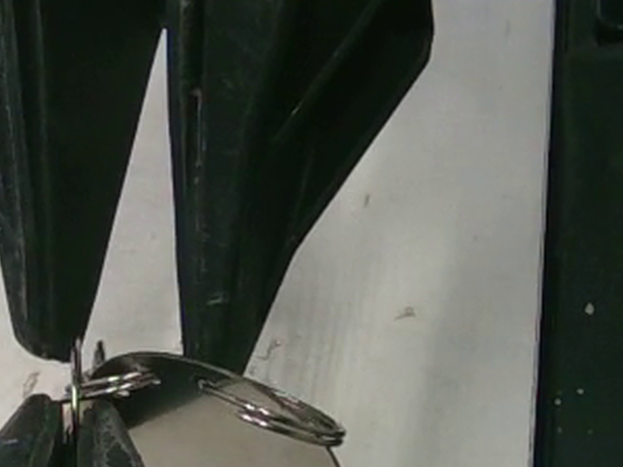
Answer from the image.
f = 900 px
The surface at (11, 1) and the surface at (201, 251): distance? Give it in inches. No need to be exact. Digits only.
2
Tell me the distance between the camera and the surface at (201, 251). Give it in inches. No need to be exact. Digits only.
5
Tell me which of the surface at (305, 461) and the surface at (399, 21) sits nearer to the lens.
surface at (305, 461)
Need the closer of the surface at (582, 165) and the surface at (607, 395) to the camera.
surface at (607, 395)
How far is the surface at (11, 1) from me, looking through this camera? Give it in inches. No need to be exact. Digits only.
5
